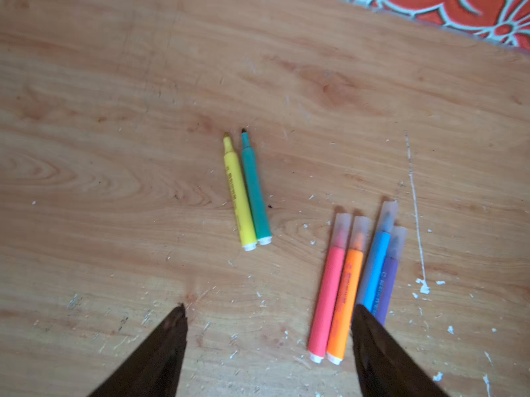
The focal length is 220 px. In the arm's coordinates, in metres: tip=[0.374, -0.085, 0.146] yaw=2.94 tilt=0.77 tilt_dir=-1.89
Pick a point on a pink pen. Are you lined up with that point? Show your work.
Pink pen: pixel (327, 295)
Where the gripper would land if lowered straight down: (247, 288)
Gap right in the image ≈ 0.077 m
Gap up in the image ≈ -0.006 m
Image right, in the arm's axes = (cos(yaw), sin(yaw)) = (cos(2.94), sin(2.94)) = (-0.980, 0.200)
Image up, in the arm's axes = (-sin(yaw), cos(yaw)) = (-0.200, -0.980)
Move = gap right × image right + gap up × image up = 0.077 × (-0.980, 0.200) + (-0.006) × (-0.200, -0.980) = (-0.074, 0.021) m
New position = tip + move = (0.374, -0.085) + (-0.074, 0.021) = (0.300, -0.064) m
Distance to move = √((-0.074)² + 0.021²) = 0.077 m
Lined up (within 0.02 m)? 0.077 ≥ 0.02, so no
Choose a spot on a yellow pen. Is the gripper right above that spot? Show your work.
Yellow pen: pixel (239, 196)
Where the gripper would land if lowered straight down: (247, 288)
Gap right in the image ≈ -0.010 m
Gap up in the image ≈ 0.085 m
Image right, in the arm's axes = (cos(yaw), sin(yaw)) = (cos(2.94), sin(2.94)) = (-0.980, 0.200)
Image up, in the arm's axes = (-sin(yaw), cos(yaw)) = (-0.200, -0.980)
Move = gap right × image right + gap up × image up = -0.010 × (-0.980, 0.200) + 0.085 × (-0.200, -0.980) = (-0.007, -0.085) m
New position = tip + move = (0.374, -0.085) + (-0.007, -0.085) = (0.367, -0.170) m
Distance to move = √((-0.007)² + (-0.085)²) = 0.085 m
Lined up (within 0.02 m)? 0.085 ≥ 0.02, so no
